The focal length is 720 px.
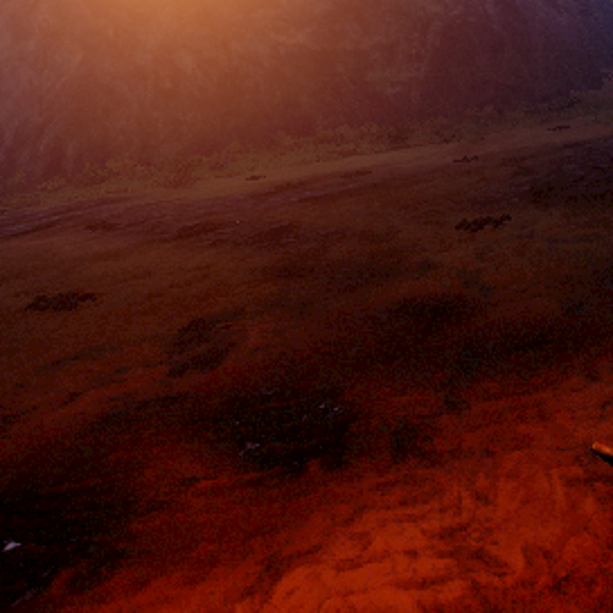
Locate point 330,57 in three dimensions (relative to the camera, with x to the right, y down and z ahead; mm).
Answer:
(1055, -9320, 28345)

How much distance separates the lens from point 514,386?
4.62m

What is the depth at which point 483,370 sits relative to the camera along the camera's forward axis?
4.95 metres

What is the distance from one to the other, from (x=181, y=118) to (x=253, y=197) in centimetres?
1225

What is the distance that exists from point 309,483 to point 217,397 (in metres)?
1.53

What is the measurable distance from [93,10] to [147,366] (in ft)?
93.0

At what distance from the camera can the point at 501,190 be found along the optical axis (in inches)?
480

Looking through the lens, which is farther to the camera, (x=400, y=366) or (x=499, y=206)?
(x=499, y=206)

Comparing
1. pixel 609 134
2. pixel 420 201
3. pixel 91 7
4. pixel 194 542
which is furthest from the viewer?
pixel 91 7

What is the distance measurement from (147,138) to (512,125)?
12747 mm

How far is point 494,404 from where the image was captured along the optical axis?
4365 mm

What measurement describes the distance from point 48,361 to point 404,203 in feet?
23.4

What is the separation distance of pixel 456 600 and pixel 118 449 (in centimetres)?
268

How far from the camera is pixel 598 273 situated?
21.9ft

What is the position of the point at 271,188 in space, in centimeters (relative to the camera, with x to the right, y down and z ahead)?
(-72, -267, 1716)

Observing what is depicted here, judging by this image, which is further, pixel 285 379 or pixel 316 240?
pixel 316 240

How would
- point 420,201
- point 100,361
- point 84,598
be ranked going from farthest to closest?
point 420,201, point 100,361, point 84,598

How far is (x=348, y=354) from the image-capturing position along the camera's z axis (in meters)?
5.74

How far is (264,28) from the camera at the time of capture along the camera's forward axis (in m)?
28.6

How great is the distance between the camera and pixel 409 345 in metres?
5.68

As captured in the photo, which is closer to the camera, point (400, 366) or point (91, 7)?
point (400, 366)

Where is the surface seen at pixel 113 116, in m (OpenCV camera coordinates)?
(-6.71, -6.67, 27.39)

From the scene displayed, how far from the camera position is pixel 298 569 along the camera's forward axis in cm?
313
